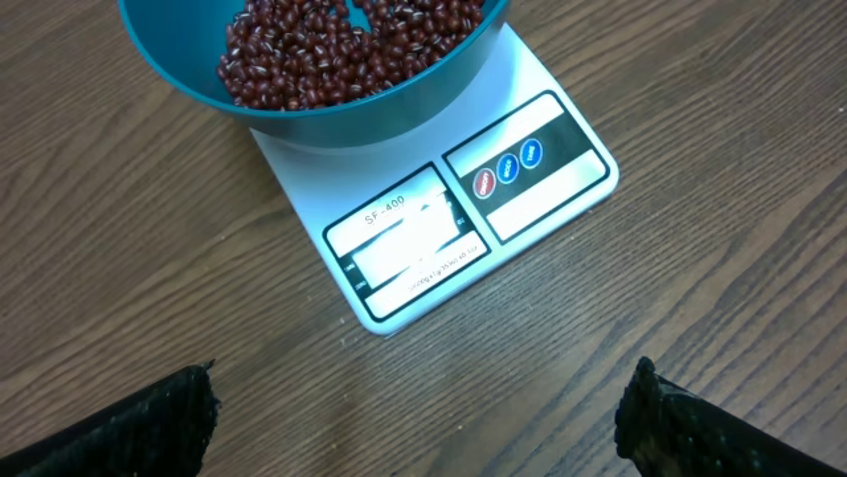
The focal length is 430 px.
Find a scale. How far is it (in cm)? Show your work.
Location: (428, 204)
Endpoints: (312, 239), (561, 88)
Size in the image = √((561 - 312)² + (239 - 88)²) = 291 px
Real size ≈ 15.0 cm
Distance = focal length · real size / size in the image = 430 · 15.0 / 291 = 22.2 cm
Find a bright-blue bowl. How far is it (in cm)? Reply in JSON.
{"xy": [175, 27], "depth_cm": 19.0}
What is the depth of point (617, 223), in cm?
22.3
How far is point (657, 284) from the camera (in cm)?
21.3
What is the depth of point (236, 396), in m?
0.223
